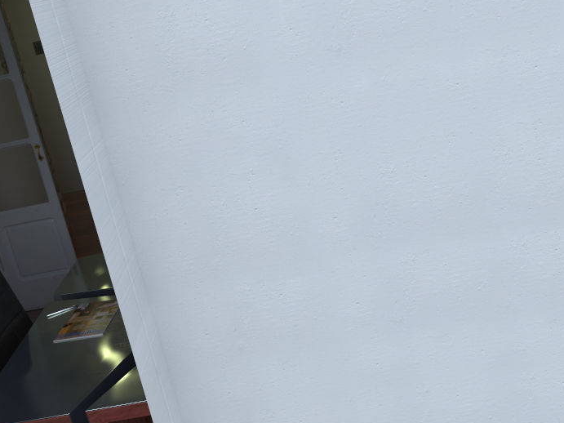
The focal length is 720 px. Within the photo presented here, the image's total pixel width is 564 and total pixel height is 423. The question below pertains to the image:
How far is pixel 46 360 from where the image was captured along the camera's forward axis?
2893mm

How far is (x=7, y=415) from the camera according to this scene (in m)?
2.58

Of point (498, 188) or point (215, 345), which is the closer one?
point (498, 188)

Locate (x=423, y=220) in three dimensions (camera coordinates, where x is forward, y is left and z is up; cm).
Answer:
(168, -32, -2)

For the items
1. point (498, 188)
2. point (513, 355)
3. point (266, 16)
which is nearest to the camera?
point (266, 16)

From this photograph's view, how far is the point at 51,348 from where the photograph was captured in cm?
298

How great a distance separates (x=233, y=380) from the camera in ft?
6.03

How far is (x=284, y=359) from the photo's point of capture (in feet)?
5.96

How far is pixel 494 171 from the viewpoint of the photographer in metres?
1.64

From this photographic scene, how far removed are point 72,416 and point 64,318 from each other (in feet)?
2.53

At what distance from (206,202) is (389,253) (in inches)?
17.4

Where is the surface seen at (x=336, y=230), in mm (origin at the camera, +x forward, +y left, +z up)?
(1695, -127, -43)

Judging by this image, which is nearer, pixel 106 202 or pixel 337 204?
pixel 106 202

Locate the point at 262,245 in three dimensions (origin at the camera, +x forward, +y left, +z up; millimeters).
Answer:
(1711, 46, -78)

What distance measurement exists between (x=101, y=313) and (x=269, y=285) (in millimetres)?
1639

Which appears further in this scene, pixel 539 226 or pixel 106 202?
pixel 539 226

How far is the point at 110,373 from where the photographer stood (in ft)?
8.88

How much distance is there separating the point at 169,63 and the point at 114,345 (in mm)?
1631

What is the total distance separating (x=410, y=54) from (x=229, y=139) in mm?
441

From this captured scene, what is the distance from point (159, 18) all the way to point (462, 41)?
655 mm

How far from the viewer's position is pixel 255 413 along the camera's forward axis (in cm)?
187

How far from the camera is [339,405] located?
6.10 feet

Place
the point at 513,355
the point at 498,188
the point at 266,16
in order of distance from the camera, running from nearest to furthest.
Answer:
the point at 266,16, the point at 498,188, the point at 513,355
